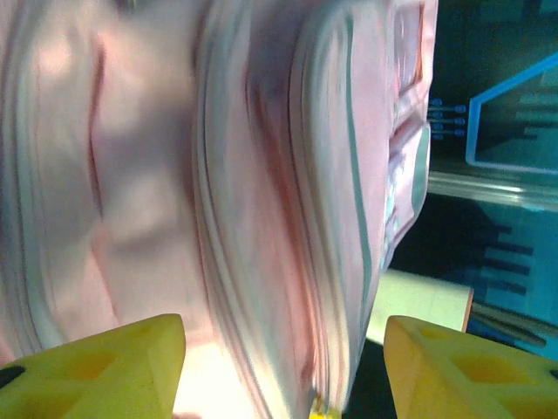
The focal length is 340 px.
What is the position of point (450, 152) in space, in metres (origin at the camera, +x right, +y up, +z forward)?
(0.375, 0.124, 0.739)

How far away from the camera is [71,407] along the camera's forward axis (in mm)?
55

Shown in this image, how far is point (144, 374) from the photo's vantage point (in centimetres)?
6.9

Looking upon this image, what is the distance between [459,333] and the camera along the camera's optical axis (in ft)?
0.254

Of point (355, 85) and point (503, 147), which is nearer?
point (355, 85)

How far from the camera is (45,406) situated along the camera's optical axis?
0.060 meters

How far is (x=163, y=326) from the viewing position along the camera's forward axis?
0.082 metres

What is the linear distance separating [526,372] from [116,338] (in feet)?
0.273

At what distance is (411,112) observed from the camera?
331 mm

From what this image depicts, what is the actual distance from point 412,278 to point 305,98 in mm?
509

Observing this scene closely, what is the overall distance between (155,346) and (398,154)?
27.2cm

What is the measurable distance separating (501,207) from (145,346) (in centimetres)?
88.6

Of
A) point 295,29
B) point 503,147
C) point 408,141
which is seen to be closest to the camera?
point 295,29

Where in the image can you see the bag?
[219, 175]

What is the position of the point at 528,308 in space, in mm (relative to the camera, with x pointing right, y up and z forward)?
(508, -202, 682)

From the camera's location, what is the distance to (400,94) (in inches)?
11.74

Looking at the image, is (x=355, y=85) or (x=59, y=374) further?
(x=355, y=85)

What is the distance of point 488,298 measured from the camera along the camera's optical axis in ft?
2.353
